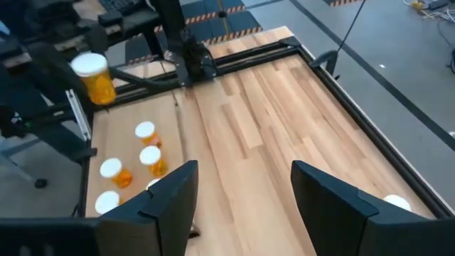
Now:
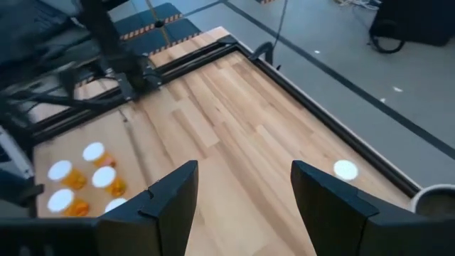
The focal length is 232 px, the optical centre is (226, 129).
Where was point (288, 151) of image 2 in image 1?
[333, 171]
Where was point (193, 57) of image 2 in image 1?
[251, 54]
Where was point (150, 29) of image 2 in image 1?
[211, 17]
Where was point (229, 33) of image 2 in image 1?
[293, 35]
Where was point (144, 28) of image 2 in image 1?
[206, 15]
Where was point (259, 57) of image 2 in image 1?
[321, 65]
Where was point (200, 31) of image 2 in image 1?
[260, 26]
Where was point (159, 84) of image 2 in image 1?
[214, 75]
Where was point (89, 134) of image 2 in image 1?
[144, 112]
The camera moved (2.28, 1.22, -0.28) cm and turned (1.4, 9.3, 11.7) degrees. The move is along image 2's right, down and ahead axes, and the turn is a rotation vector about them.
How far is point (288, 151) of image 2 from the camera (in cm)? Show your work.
Same point in image 1: (333, 171)
Lens distortion: small
With the camera's turn undone = (333, 171) rotated by (-1.4, -9.3, -11.7) degrees = (297, 156)
Disparity in x = 297 - 288 = 9 px, too small to triangulate
Depth ≈ 57.4 cm
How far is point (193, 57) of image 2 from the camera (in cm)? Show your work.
Same point in image 1: (251, 54)
Lens distortion: small
With the camera's turn undone = (251, 54) rotated by (-1.4, -9.3, -11.7) degrees = (198, 60)
Disparity in x = 198 - 193 = 5 px, too small to triangulate
Depth ≈ 82.6 cm
